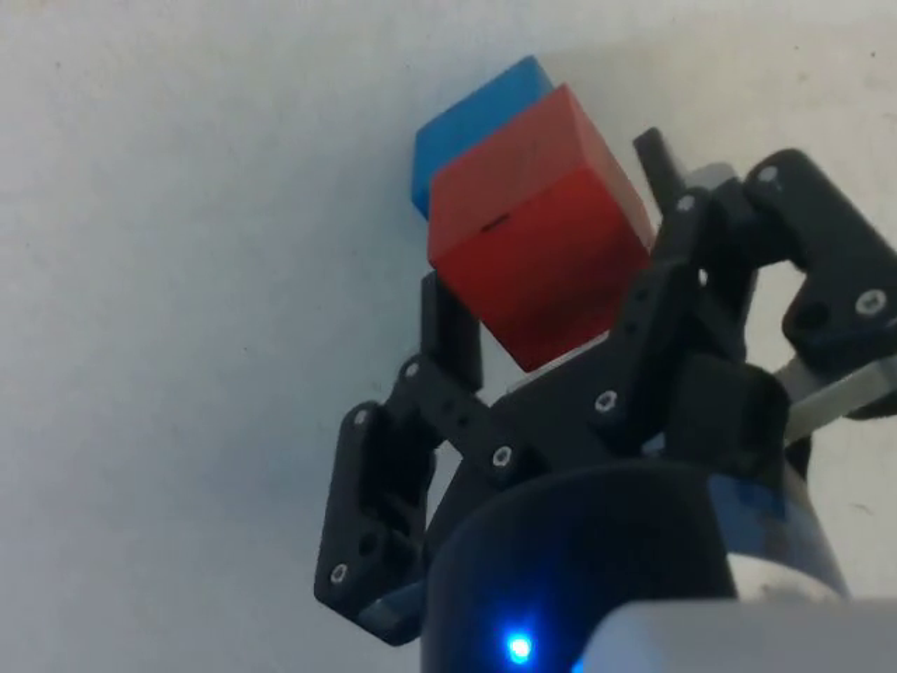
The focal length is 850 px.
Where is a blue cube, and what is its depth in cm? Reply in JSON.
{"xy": [471, 119], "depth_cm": 28.1}
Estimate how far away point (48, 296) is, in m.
0.357
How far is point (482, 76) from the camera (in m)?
0.296
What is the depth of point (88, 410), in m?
0.396
